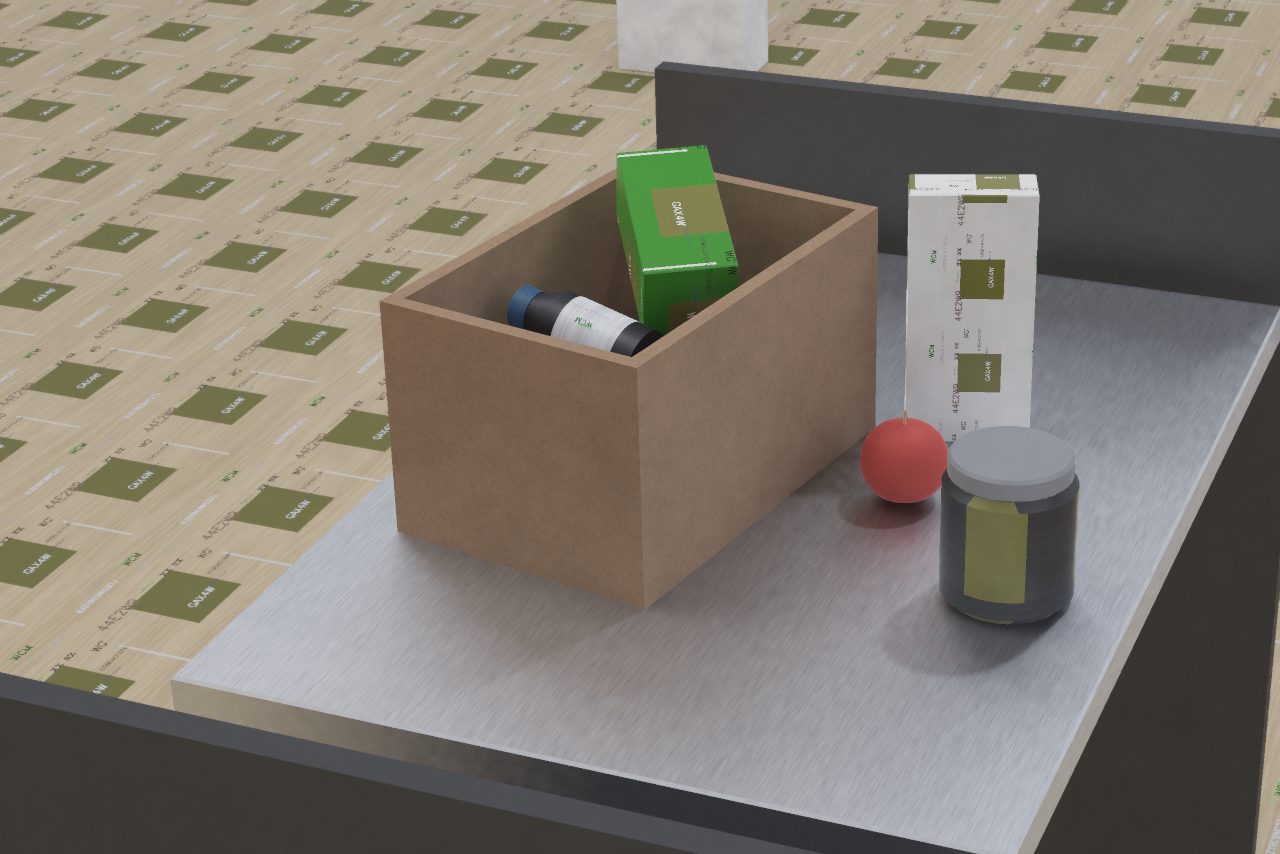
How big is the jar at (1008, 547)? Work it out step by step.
Actual size: about 12.4 cm
Opposite edges: (1006, 623), (1012, 426)
Apparent size = sqrt((1012 - 1006)^2 + (623 - 426)^2) = 197 px
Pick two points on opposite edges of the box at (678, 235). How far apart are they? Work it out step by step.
Actual size: about 7.2 cm
Opposite edges: (624, 248), (727, 225)
Apparent size = sqrt((727 - 624)^2 + (248 - 225)^2) = 106 px
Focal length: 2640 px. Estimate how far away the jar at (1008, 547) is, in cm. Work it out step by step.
Depth = focal length * actual size / apparent size = 2640 * 12.4 / 197 = 166.2 cm
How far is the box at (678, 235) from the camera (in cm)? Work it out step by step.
Depth = focal length * actual size / apparent size = 2640 * 7.2 / 106 = 179.3 cm
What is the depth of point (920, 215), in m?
1.802
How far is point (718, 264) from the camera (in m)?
1.743
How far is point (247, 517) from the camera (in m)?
3.426
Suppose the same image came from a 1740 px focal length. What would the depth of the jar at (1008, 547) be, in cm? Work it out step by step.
Depth = focal length * actual size / apparent size = 1740 * 12.4 / 197 = 109.5 cm
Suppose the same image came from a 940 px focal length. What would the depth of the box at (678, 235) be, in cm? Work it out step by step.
Depth = focal length * actual size / apparent size = 940 * 7.2 / 106 = 63.8 cm
